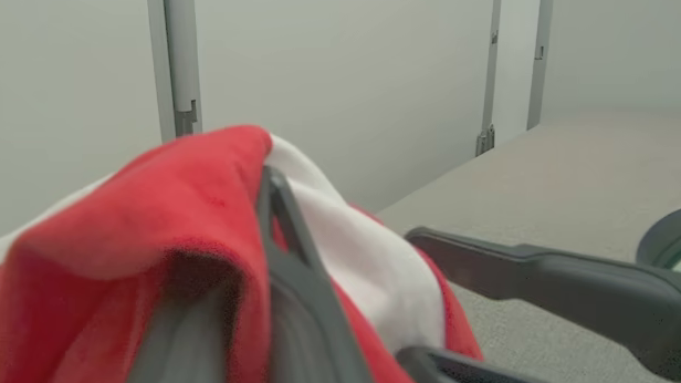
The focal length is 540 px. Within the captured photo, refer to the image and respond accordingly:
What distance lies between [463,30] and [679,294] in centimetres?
127.6

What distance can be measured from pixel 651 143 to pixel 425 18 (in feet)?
1.608

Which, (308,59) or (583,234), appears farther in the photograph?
(308,59)

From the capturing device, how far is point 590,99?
53.52 inches

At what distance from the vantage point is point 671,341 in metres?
0.147

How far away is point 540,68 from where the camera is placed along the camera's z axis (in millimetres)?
1392

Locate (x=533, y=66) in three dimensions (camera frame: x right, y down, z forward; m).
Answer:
(0.477, -0.312, 1.405)

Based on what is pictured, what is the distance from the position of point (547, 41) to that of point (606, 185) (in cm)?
65.8

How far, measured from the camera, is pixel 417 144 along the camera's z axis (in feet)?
4.313

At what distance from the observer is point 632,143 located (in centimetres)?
102.4

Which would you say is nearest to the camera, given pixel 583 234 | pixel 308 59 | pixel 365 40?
pixel 583 234

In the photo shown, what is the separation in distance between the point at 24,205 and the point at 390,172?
822 millimetres

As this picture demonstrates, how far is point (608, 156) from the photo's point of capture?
952 mm

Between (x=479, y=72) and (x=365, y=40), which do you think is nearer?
(x=365, y=40)

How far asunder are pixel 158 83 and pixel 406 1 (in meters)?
0.608

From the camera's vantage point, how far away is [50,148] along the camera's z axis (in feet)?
1.984

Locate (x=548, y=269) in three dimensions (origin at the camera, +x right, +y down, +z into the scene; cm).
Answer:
(5.5, 2.0, 15.4)

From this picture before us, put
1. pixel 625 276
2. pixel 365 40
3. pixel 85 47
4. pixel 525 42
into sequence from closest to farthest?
pixel 625 276 < pixel 85 47 < pixel 365 40 < pixel 525 42

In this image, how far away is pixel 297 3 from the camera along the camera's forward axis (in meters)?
0.870

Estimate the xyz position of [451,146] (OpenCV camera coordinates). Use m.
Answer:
(0.286, -0.118, 1.460)

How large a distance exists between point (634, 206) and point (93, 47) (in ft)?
2.350

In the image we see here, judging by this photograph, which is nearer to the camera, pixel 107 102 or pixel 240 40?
pixel 107 102

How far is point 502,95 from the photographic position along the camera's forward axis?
1.491m
